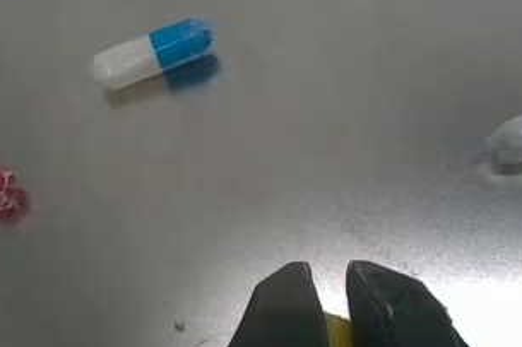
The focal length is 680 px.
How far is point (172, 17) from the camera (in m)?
0.140
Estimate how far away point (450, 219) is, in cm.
11.1
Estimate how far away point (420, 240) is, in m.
0.110
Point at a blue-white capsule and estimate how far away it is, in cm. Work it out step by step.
Pixel: (178, 43)
Edge pixels: (94, 76), (211, 31)
Span in the image = √((211 - 94)² + (76 - 31)²) = 125 px
Physical span ≈ 2.4 cm
Distance = focal length × physical span / span in the image = 680 × 2.4 / 125 = 13.1 cm
